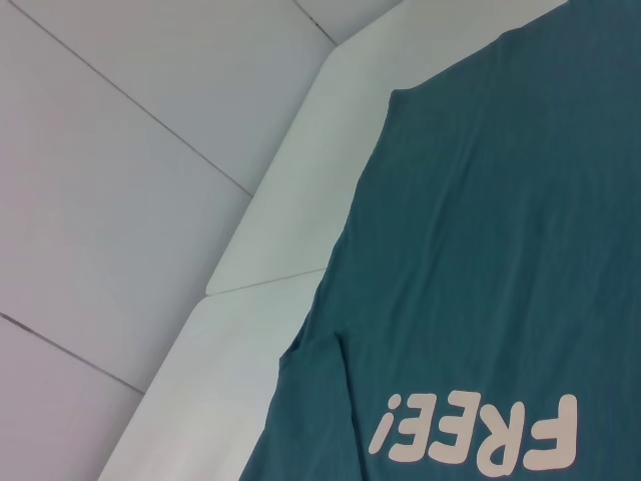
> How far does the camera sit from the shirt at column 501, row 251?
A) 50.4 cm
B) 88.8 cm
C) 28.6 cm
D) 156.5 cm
A
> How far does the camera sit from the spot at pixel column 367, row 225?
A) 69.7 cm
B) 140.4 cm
A
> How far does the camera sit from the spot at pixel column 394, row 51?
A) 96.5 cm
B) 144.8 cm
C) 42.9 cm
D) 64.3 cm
A
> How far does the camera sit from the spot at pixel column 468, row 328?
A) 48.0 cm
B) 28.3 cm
A
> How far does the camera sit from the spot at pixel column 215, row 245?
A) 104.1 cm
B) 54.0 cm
A
